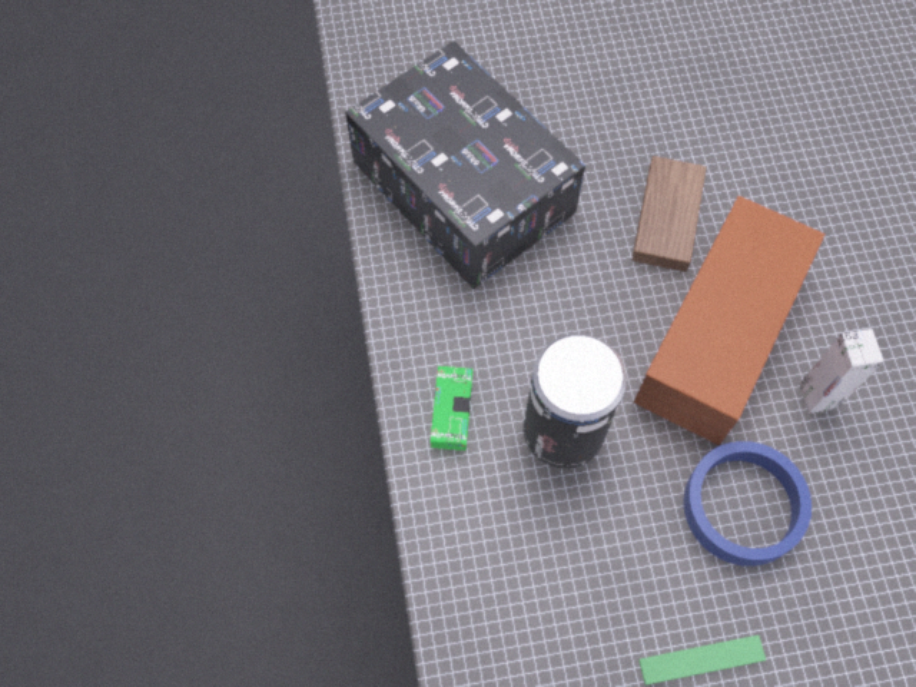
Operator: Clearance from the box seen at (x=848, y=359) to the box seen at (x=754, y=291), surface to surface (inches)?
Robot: 1.5
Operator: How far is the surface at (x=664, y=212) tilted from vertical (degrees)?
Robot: 90
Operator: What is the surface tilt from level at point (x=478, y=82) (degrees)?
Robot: 0
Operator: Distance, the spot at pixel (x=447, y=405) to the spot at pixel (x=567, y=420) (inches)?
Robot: 5.4
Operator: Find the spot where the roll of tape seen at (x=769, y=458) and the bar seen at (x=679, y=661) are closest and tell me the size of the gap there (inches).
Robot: 2.0
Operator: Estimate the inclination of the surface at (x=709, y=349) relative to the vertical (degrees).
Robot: 90
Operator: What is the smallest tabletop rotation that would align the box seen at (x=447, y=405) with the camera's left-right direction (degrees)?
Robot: 85
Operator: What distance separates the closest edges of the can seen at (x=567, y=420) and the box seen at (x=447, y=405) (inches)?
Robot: 1.7
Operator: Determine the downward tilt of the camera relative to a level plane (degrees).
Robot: 66
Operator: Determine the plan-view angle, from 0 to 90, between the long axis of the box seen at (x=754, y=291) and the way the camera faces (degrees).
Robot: 29
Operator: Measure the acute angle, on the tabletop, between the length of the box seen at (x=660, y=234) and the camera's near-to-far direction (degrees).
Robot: 13
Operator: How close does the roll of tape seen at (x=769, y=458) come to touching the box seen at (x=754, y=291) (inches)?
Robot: 0.2
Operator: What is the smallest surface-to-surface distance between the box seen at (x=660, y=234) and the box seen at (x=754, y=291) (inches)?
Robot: 0.4
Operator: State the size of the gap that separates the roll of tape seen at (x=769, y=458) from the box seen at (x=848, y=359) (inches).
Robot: 2.1
